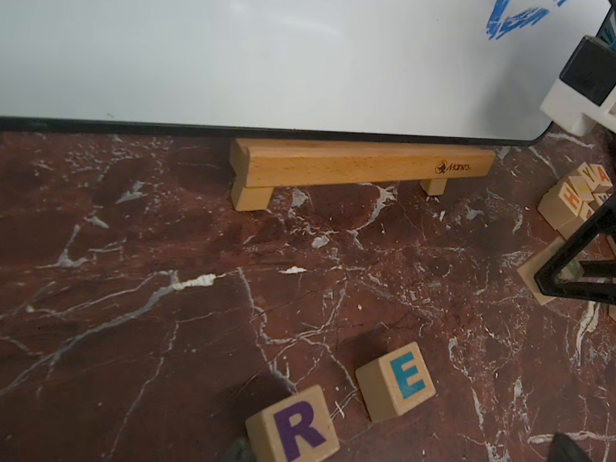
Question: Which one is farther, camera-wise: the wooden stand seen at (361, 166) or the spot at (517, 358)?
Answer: It would be the spot at (517, 358).

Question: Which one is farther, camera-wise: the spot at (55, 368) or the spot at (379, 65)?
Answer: It would be the spot at (379, 65).

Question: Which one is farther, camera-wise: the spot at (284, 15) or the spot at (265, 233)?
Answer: It would be the spot at (265, 233).

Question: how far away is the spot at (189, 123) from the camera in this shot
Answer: About 8.1 inches.

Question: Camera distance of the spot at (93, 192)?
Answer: About 9.2 inches.

